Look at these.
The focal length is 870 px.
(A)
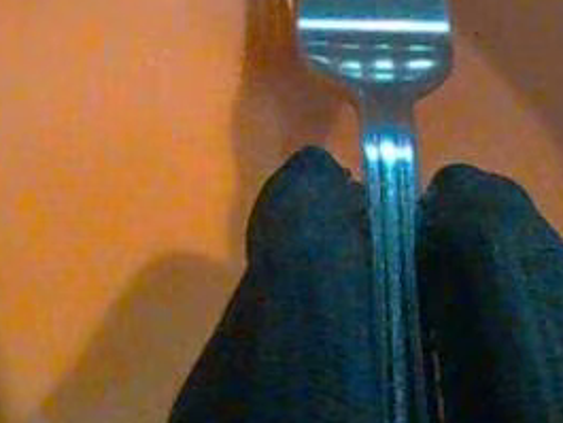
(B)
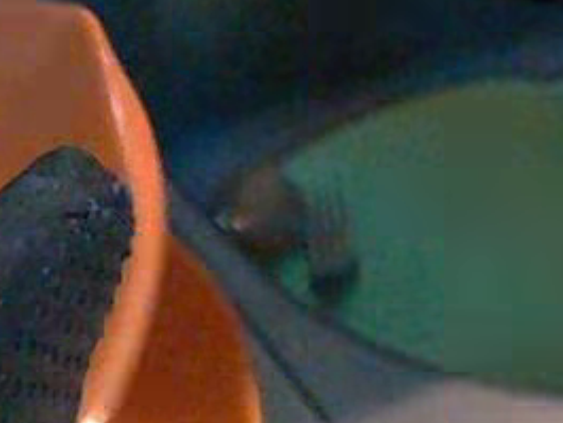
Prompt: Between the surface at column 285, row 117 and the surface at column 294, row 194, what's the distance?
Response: 6.9 cm

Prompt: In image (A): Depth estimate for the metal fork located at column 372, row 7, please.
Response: 12.9 cm

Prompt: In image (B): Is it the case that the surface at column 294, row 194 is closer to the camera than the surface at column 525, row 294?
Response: No

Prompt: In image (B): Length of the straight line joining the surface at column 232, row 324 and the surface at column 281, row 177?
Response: 30.8 cm

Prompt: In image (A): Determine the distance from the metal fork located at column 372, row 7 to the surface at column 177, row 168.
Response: 3.9 cm

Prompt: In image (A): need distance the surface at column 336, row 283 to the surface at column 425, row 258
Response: 1.6 cm

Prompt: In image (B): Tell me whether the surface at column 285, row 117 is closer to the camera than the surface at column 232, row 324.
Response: No

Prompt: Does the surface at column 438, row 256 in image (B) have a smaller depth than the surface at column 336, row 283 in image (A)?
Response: No

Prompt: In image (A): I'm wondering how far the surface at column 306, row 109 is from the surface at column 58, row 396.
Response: 7.0 cm

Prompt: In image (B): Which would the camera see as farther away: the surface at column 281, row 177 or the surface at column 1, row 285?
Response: The surface at column 281, row 177

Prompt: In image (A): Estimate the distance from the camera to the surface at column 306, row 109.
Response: 14.5 cm

